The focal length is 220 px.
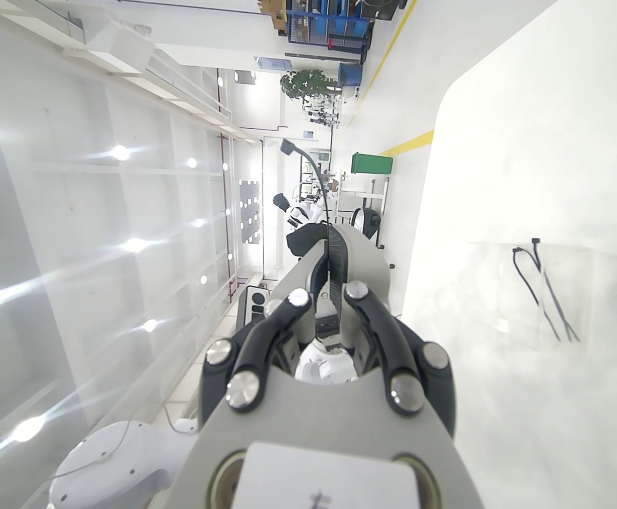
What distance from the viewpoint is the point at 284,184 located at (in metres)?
7.049

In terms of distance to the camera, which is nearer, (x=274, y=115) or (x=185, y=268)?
(x=185, y=268)

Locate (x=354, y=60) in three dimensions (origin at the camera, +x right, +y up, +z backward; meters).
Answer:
(0.560, 3.682, -4.466)

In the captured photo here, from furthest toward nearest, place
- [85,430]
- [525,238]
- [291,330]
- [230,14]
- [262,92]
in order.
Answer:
[262,92]
[230,14]
[85,430]
[525,238]
[291,330]

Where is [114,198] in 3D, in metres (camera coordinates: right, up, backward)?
(-3.826, 0.707, -3.874)

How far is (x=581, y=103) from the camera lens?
0.194 metres

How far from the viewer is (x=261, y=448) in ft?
0.156

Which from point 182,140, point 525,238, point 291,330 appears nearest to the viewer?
point 291,330

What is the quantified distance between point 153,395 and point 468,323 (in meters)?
6.609

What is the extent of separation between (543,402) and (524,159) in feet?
0.824

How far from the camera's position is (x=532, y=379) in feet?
0.714

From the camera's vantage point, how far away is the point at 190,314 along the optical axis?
5580mm

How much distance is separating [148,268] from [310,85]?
5.350 m

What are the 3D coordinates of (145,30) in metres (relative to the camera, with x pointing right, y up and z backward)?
(-3.451, 3.949, -4.066)

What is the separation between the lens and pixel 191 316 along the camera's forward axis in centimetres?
561.3

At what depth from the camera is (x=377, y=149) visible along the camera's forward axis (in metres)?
3.282

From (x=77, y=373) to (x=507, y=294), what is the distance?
5484 mm

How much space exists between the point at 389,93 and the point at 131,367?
6484mm

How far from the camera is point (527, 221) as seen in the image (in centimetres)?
23.6

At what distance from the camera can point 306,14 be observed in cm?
373.4

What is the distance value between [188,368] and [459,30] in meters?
7.736

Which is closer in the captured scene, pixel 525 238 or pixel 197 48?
pixel 525 238

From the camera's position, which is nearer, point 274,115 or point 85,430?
point 85,430
